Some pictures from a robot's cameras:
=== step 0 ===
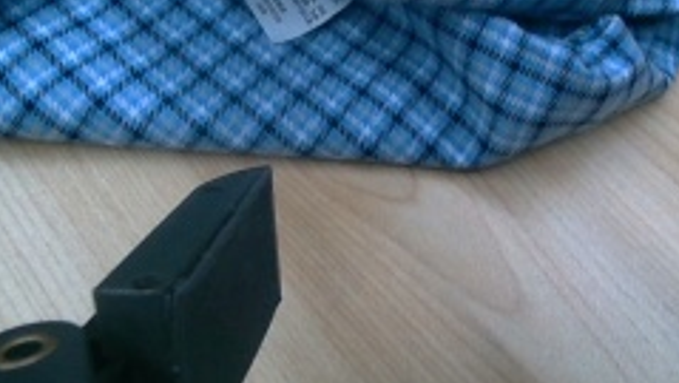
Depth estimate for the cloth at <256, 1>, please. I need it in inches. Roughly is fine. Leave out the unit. 7
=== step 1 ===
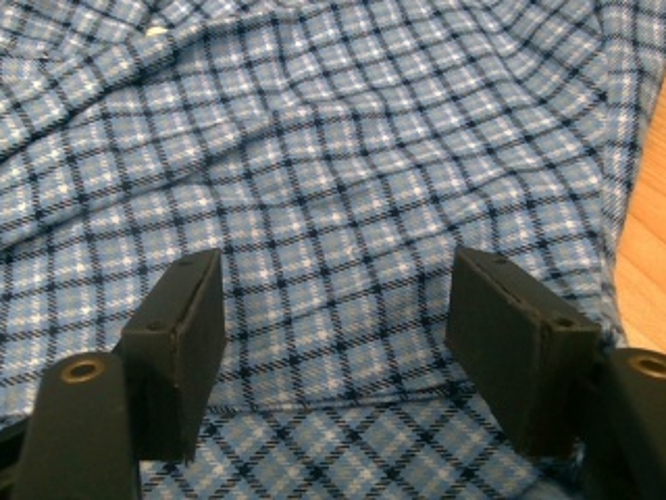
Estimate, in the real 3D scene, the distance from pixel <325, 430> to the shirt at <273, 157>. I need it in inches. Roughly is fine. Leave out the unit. 3
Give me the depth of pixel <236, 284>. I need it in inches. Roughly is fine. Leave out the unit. 4
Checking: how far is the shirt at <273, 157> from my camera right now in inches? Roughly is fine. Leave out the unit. 5
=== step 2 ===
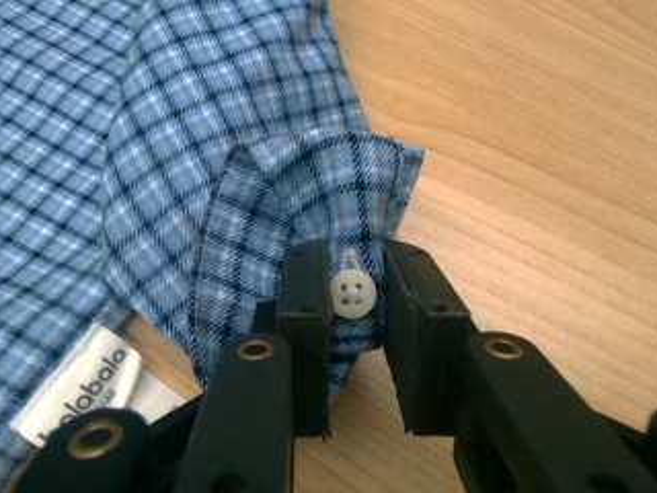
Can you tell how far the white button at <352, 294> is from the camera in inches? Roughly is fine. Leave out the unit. 4
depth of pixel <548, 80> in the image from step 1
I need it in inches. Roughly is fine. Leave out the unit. 6
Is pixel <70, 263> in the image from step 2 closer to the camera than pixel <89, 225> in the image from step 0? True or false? true
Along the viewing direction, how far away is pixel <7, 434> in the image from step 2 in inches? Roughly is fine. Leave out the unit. 4
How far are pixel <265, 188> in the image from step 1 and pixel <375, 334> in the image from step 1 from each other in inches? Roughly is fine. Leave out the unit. 2
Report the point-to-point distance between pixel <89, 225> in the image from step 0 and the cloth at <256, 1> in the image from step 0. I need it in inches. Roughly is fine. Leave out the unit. 3
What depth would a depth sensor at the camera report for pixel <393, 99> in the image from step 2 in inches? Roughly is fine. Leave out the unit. 7
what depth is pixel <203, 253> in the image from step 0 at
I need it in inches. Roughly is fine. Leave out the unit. 3
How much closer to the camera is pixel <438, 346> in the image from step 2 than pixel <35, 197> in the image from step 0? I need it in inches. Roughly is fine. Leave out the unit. 3
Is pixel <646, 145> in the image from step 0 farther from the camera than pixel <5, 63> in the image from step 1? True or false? true
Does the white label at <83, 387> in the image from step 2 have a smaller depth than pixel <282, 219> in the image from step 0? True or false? true
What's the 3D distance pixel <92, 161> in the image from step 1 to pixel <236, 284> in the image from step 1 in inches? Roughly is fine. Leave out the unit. 2
